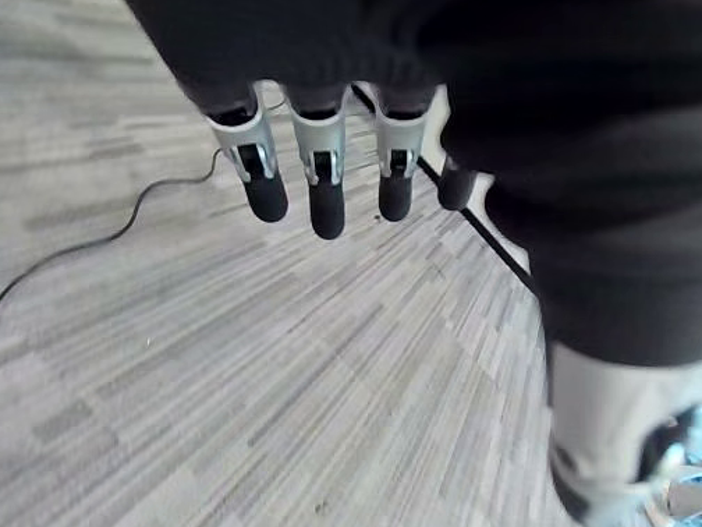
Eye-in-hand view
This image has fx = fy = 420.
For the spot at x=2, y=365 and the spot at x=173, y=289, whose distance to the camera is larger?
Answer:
spot at x=173, y=289
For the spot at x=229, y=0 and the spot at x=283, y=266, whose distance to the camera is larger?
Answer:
spot at x=283, y=266
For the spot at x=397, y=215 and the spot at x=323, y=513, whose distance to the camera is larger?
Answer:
spot at x=323, y=513
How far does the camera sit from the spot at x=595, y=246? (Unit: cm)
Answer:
10.4
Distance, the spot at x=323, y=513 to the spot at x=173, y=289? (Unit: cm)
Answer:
49.8
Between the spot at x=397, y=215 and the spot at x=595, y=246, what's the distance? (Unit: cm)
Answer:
9.3
